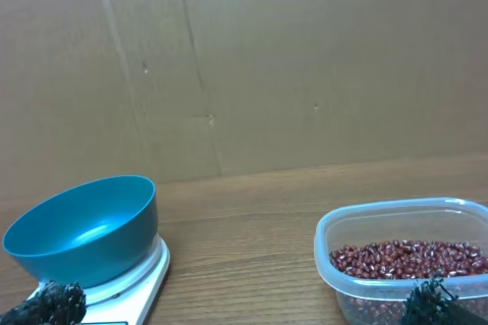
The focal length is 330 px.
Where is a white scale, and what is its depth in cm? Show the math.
Pixel: (119, 300)
Opposite edges: (88, 288), (147, 316)
Size in the image = √((147 − 88)² + (316 − 288)²) = 65 px
True size ≈ 6.9 cm
Distance from the camera = focal length × true size ÷ size in the image = 330 × 6.9 ÷ 65 = 35.0 cm
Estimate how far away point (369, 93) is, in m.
0.55
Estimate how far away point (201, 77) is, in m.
0.58
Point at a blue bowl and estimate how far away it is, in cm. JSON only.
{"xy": [99, 214], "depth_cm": 45.2}
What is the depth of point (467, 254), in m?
0.29
